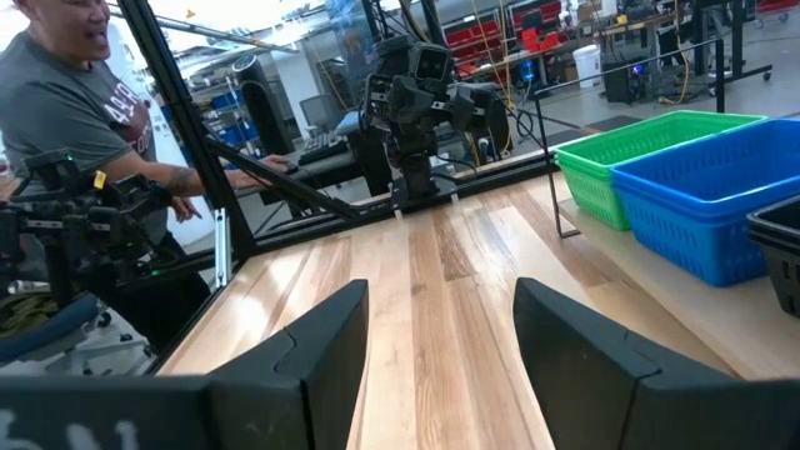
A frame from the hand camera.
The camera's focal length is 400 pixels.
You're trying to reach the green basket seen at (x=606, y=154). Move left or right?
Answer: Looks like right.
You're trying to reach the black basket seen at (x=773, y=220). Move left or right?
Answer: Looks like right.
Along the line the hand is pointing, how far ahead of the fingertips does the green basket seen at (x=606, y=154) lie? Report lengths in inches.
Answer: About 14.4 in.
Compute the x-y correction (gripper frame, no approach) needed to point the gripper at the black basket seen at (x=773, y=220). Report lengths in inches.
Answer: You'd move 8.6 in right and 1.1 in down.
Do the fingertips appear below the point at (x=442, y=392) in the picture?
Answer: No.
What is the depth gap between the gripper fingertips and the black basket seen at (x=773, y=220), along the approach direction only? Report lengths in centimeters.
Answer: Roughly 13.9 cm ahead of the tips.
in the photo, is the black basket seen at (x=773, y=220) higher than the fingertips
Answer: Yes.
